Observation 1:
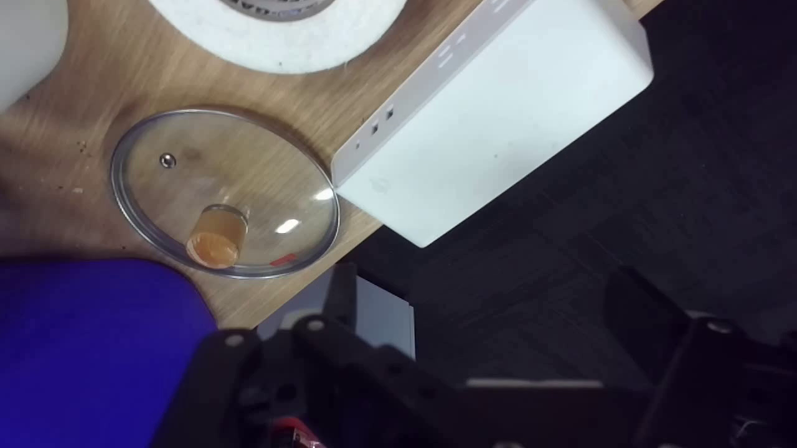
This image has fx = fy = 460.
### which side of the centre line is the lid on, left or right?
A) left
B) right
A

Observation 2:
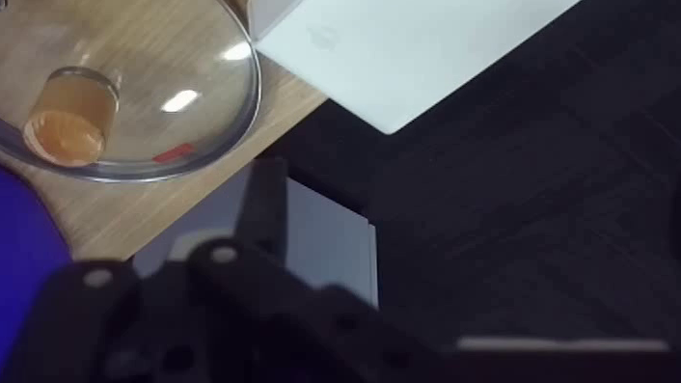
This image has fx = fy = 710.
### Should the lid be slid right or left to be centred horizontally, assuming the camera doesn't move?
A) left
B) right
B

